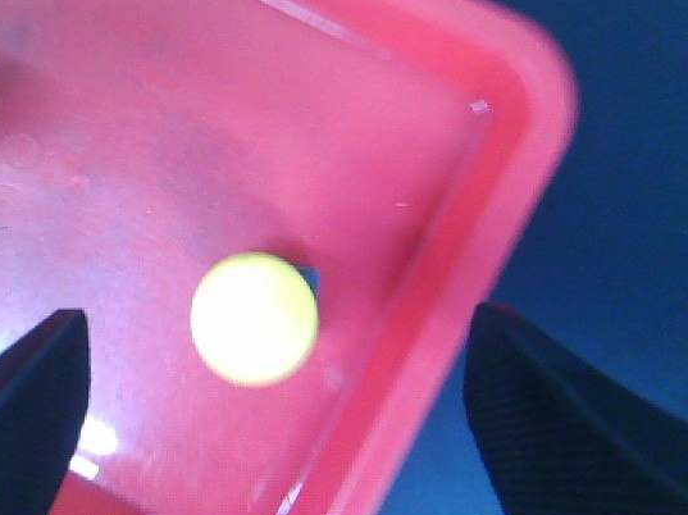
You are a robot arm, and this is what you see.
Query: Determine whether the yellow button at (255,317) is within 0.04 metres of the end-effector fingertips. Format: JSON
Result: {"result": false}
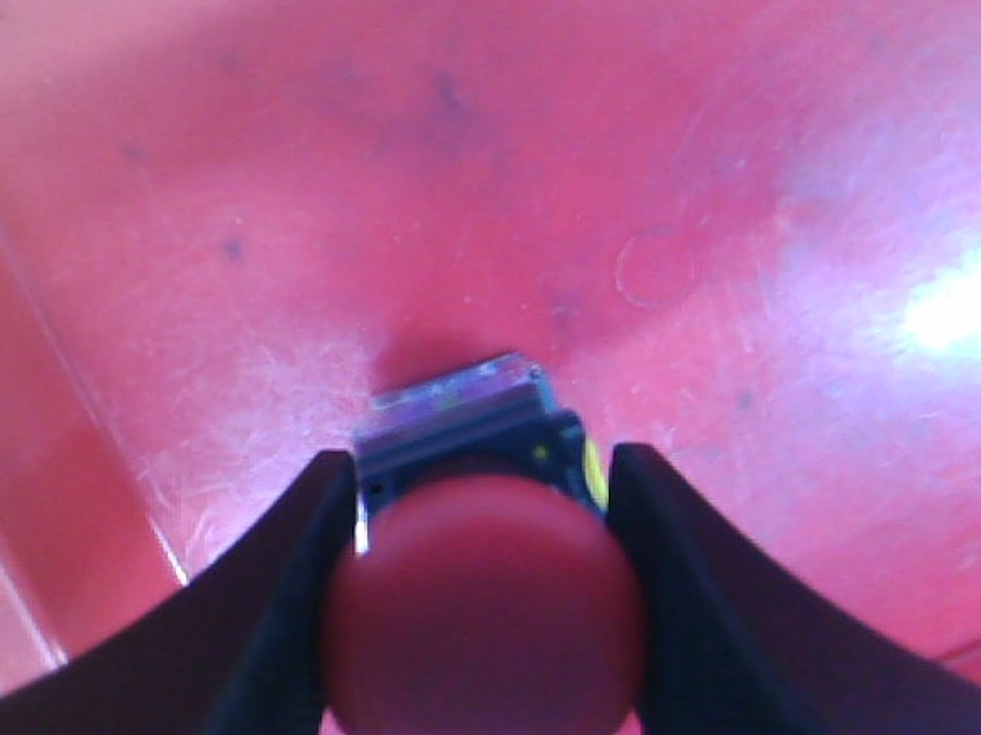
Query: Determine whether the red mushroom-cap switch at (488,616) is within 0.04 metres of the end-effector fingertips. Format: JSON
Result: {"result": true}
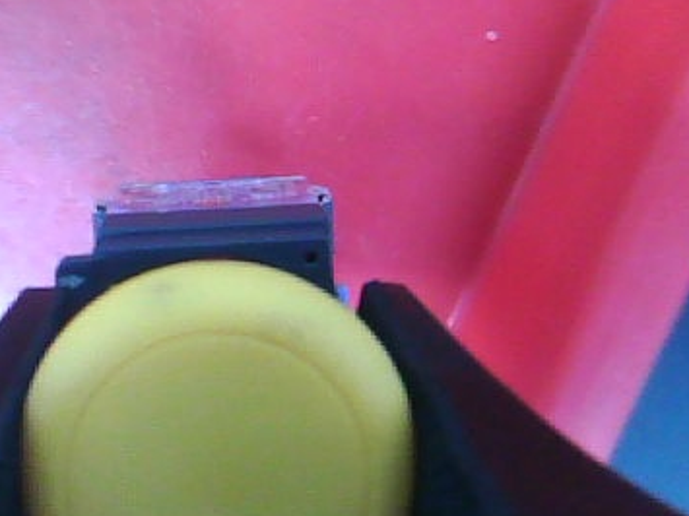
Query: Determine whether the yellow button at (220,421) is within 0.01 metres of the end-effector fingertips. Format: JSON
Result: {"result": false}
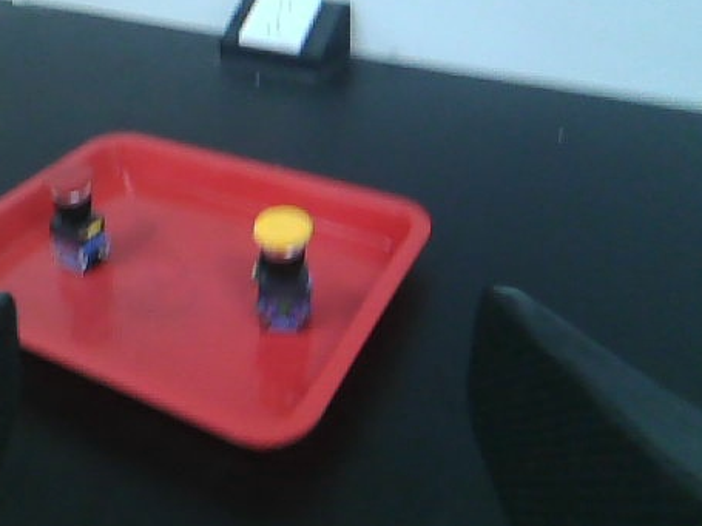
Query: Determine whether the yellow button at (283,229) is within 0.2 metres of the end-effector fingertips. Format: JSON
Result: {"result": false}
